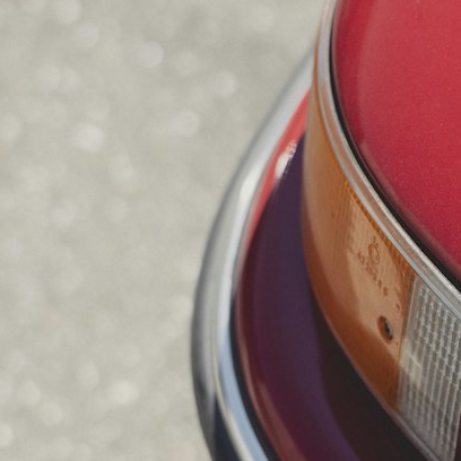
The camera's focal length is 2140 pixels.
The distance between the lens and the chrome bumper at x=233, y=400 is 40.7 inches.
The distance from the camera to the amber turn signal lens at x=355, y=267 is 37.7 inches.
